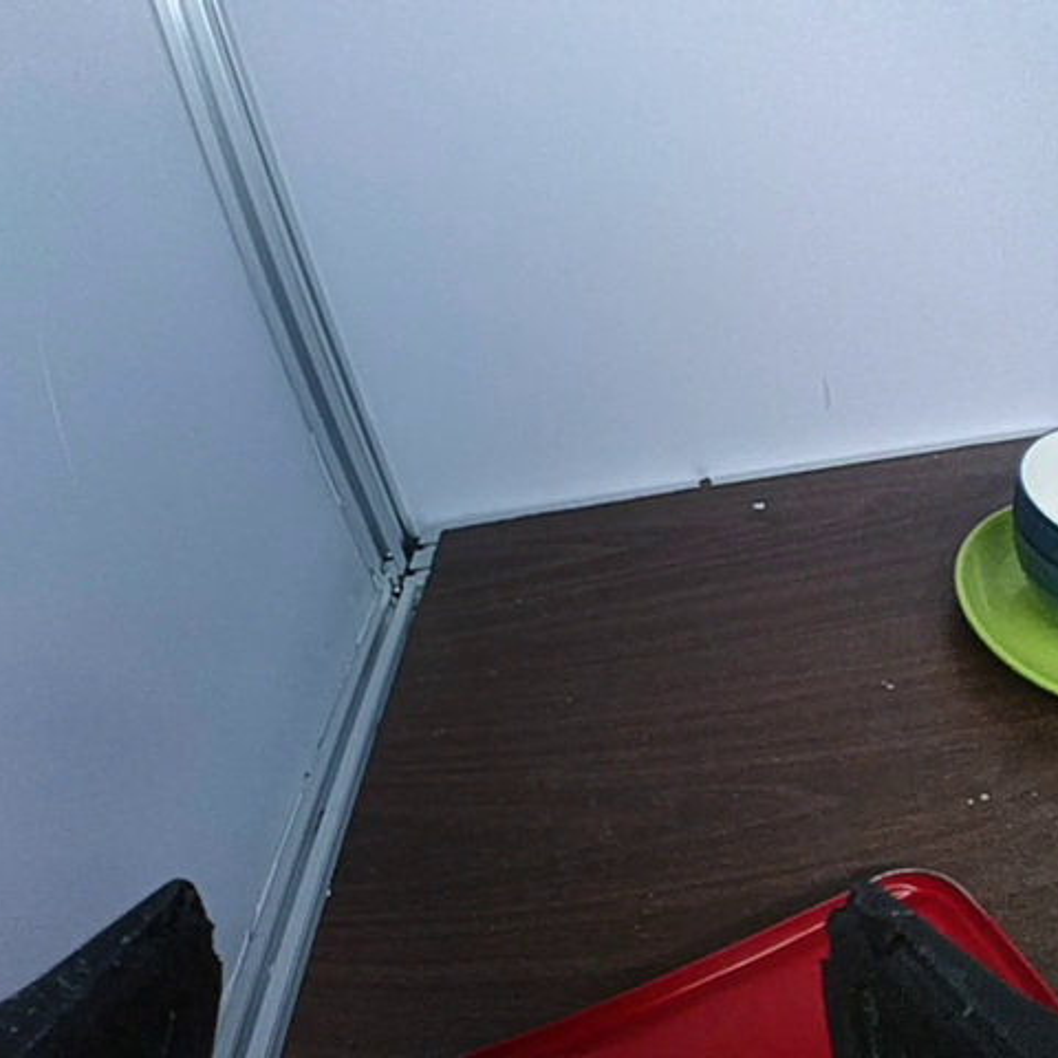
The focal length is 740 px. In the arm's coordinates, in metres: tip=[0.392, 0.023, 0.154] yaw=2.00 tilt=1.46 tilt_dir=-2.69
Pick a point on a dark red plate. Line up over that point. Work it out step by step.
Dark red plate: pixel (746, 1001)
Where the gripper would land: below the image
Gap right in the image ~ 0.037 m
Gap up in the image ~ 0.043 m
Image right, in the arm's axes = (cos(yaw), sin(yaw)) = (cos(2.00), sin(2.00)) = (-0.416, 0.909)
Image up, in the arm's axes = (-sin(yaw), cos(yaw)) = (-0.909, -0.416)
Move = gap right * image right + gap up * image up = 0.037 * (-0.416, 0.909) + 0.043 * (-0.909, -0.416) = (-0.054, 0.016) m
New position = tip + move = (0.392, 0.023) + (-0.054, 0.016) = (0.338, 0.039) m
Length of the move = sqrt((-0.054)**2 + 0.016**2) = 0.056 m
Lined up before moving (within 0.02 m)? 0.056 >= 0.02, so no
